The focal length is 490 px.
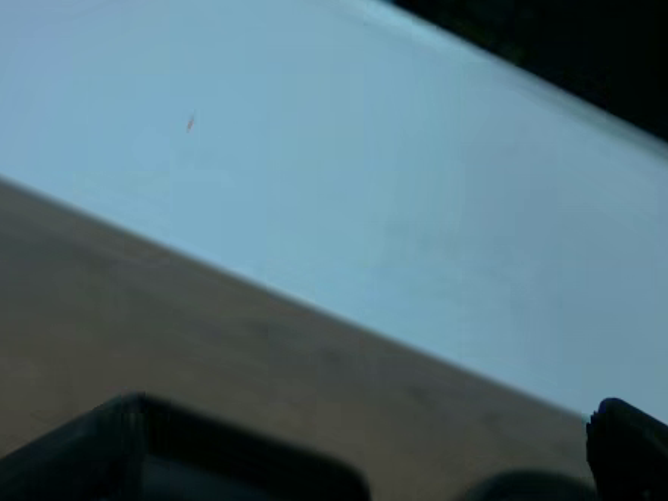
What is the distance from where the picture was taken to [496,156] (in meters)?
0.551

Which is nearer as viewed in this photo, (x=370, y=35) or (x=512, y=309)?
(x=370, y=35)

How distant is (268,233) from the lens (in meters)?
0.600

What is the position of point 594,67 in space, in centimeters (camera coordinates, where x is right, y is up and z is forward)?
(30.1, 21.2, 54.5)

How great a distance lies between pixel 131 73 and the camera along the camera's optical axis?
1.821 ft

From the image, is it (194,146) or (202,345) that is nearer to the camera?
(202,345)

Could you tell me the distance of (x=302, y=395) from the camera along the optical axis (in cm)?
47.1

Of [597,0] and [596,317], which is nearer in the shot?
[597,0]

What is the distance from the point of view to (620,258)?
0.583 meters

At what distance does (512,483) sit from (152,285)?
16.26 inches

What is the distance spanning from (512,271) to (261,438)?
388mm

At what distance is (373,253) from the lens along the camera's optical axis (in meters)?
0.598

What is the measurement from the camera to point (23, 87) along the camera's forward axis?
0.572 meters

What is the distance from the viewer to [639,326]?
24.11 inches

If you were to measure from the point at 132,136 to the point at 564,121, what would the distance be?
49.0cm

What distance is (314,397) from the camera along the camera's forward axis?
47.6cm

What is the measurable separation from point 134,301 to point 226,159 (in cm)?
18.8

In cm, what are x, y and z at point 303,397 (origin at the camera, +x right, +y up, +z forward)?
(-2.8, -14.0, 47.0)

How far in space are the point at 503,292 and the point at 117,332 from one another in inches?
17.11

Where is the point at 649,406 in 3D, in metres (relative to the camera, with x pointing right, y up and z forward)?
(0.439, -0.218, 0.652)

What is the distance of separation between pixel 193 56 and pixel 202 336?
30.0cm

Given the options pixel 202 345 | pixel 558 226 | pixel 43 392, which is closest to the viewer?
pixel 43 392

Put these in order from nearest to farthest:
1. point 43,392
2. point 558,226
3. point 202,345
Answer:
point 43,392
point 202,345
point 558,226
